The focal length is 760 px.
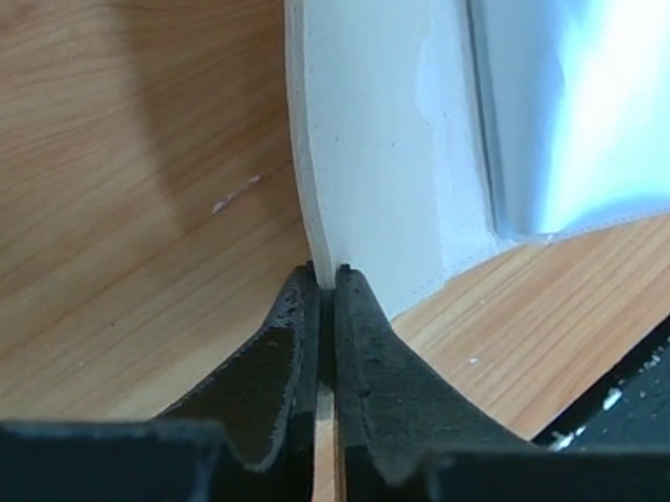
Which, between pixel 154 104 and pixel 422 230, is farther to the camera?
pixel 422 230

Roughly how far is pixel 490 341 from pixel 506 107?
6.9 cm

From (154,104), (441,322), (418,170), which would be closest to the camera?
(154,104)

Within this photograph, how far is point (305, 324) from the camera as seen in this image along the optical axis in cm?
11.2

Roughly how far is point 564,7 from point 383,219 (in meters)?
0.059

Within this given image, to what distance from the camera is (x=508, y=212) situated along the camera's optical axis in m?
0.181

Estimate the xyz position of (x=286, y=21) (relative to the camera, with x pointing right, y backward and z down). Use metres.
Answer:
(-0.010, -0.151, -0.047)

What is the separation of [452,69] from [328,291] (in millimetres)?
66

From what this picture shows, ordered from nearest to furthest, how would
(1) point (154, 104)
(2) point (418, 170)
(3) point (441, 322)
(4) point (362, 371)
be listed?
(4) point (362, 371) → (1) point (154, 104) → (2) point (418, 170) → (3) point (441, 322)

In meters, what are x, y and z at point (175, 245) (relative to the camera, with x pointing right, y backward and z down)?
(-0.034, -0.160, -0.001)

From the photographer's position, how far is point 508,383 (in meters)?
0.216

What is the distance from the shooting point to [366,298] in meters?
0.125

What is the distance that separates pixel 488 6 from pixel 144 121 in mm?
77

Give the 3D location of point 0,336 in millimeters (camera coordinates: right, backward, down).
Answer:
(-66, -150, 17)

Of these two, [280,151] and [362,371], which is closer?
[362,371]

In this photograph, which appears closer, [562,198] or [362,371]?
[362,371]

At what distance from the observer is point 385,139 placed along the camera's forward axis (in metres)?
0.163

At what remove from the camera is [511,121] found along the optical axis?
0.558 ft

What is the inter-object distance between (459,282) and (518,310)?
24mm

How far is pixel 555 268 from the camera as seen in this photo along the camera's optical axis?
21.1cm

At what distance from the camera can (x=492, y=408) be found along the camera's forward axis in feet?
0.709

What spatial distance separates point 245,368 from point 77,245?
0.230 ft

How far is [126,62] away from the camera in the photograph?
0.473 feet
